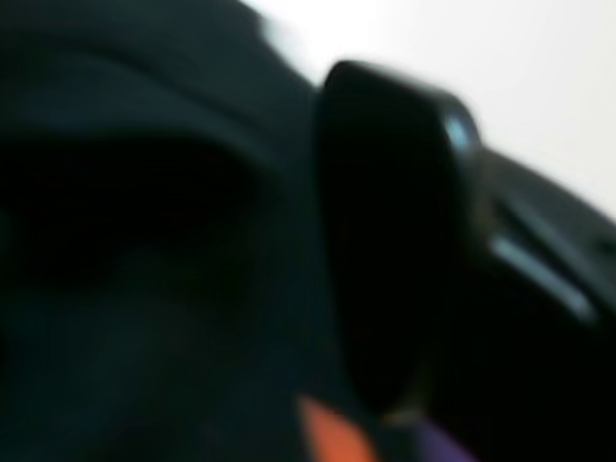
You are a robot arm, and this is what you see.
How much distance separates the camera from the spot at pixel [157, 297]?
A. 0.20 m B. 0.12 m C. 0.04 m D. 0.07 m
A. 0.20 m
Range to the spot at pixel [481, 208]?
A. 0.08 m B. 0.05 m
A. 0.08 m
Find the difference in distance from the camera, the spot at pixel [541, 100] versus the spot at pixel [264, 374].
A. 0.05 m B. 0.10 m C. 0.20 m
A. 0.05 m
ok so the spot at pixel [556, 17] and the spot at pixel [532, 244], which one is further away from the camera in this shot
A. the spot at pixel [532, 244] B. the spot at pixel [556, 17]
B. the spot at pixel [556, 17]
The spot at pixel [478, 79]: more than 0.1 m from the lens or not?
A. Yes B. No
A. Yes
